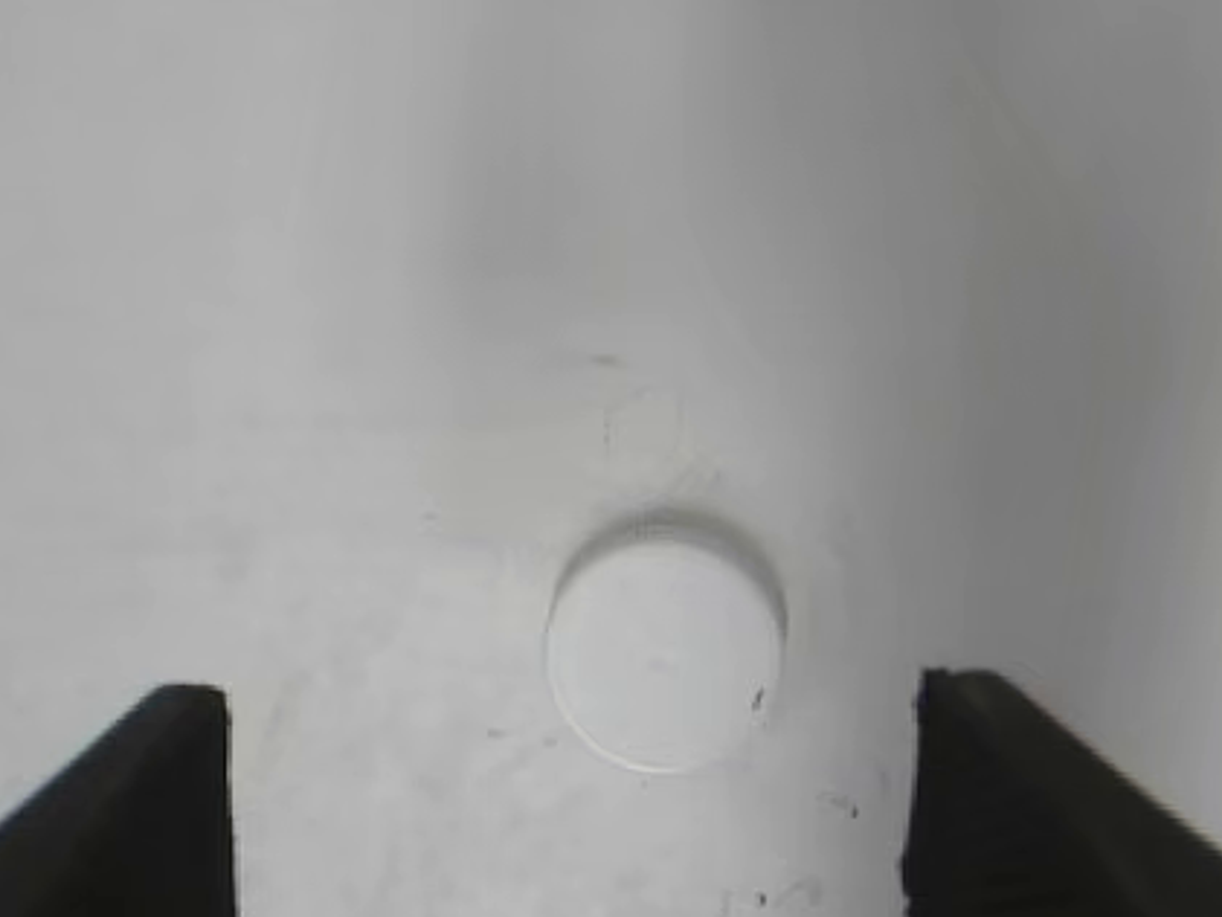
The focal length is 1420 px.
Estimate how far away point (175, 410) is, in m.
0.228
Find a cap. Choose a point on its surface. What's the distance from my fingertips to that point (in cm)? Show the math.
Where the fingertips would meet: at (573, 785), depth ≈ 12.1 cm
Cap: at (666, 648), depth ≈ 22.4 cm
Forward = object depth - fingertip depth = 22.4 - 12.1 = 10.3 cm
Right of the fingertips ≈ 1.4 cm
Down from the fingertips ≈ 0.0 cm
Total distance = √(forward² + right² + down²) = √(10.3² + 1.4² + 0.0²) = 10.4 cm
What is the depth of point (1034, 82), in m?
0.206
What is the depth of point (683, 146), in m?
0.212
